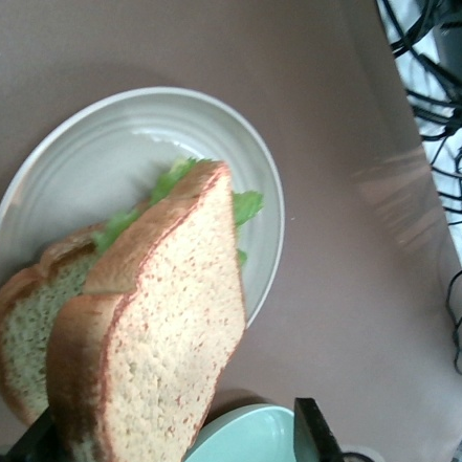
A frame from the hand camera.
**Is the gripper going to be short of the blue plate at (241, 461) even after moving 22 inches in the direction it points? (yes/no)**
No

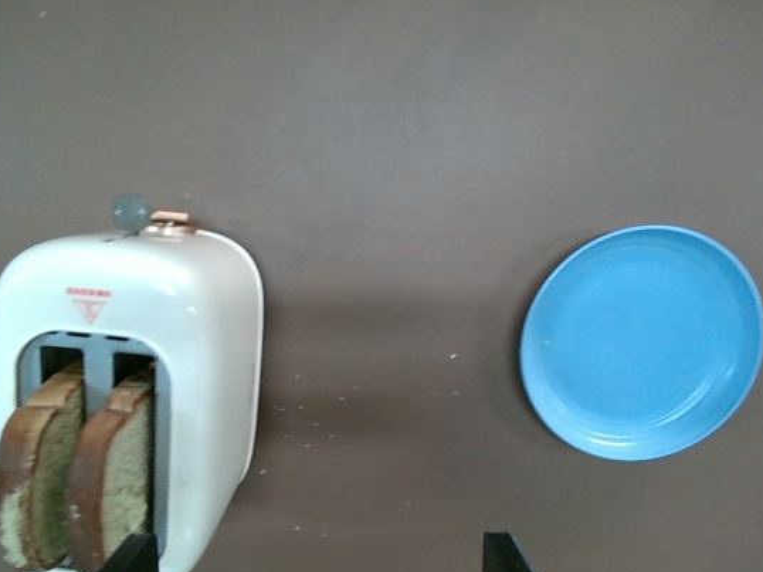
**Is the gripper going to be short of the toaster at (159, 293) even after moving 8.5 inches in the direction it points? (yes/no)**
No

